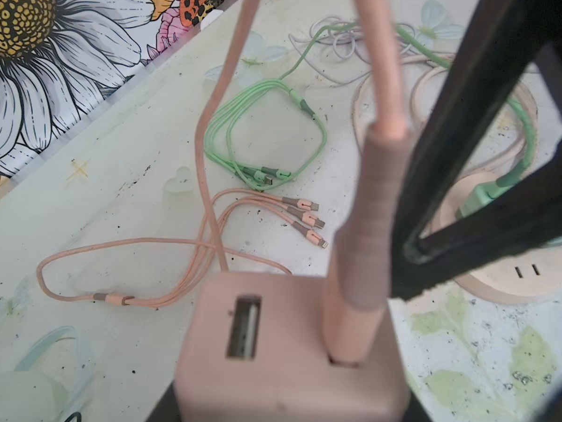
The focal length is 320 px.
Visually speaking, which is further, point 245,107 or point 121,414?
point 245,107

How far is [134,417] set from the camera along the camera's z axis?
27.3 centimetres

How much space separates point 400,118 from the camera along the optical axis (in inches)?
1.67

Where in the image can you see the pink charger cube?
(288,392)

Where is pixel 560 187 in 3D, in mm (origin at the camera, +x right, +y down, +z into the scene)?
(69, -6, 77)

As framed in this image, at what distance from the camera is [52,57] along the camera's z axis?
0.384 metres

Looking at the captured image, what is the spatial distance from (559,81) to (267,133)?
32.0 cm

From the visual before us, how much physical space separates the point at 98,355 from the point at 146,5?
41.8cm

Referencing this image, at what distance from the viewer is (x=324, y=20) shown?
17.21 inches

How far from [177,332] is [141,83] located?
0.324 m

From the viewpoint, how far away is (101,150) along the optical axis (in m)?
0.397

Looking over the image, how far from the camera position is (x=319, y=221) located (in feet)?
1.022

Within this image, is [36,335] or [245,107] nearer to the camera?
[36,335]

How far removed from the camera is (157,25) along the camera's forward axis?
1.512ft

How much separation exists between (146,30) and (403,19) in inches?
14.73

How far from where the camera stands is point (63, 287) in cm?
32.9

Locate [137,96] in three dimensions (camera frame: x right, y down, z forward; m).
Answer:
(-0.198, -0.150, 0.429)

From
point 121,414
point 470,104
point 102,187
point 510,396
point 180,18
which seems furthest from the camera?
point 180,18
